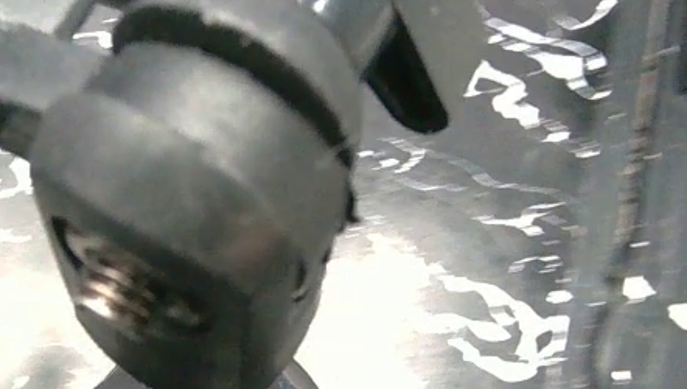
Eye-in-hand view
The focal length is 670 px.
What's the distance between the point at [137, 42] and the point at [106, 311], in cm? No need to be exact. 3cm
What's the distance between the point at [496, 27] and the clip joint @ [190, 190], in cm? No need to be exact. 38cm
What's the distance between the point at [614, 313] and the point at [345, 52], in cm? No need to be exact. 33cm
